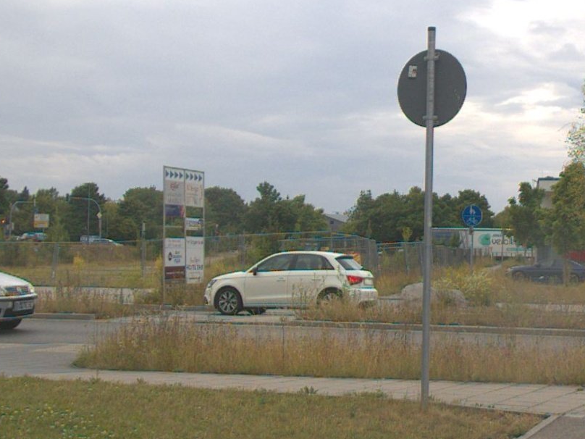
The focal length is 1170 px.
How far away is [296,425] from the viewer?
8.72 meters

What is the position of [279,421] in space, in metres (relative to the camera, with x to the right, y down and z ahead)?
(-0.10, 1.45, 8.86)

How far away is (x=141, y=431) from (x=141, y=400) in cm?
128

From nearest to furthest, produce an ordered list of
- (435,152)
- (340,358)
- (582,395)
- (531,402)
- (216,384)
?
(435,152), (531,402), (582,395), (216,384), (340,358)

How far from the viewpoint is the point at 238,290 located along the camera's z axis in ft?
86.8

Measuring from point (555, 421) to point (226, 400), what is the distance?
2705 millimetres

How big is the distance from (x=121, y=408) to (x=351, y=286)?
14.5 meters

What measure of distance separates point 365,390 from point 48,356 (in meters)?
6.29

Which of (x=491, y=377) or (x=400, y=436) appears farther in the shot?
(x=491, y=377)

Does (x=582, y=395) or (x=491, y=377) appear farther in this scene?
(x=491, y=377)

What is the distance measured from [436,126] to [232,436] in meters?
2.78

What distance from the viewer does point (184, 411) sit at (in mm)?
9216

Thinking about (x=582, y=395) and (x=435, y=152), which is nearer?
(x=435, y=152)

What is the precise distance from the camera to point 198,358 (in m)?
14.2

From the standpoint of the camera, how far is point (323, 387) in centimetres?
1156

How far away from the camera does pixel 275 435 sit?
8235mm

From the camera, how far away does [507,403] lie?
10099 millimetres

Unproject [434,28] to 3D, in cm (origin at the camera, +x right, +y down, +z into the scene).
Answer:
(112, -143, 914)

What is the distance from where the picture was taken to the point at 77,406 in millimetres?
9320

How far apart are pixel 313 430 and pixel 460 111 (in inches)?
103

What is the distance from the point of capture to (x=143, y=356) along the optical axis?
1434cm

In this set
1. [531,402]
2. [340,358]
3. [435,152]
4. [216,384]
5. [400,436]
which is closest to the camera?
[400,436]

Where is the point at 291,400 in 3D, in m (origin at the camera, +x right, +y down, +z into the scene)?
(0.00, 1.42, 9.70)
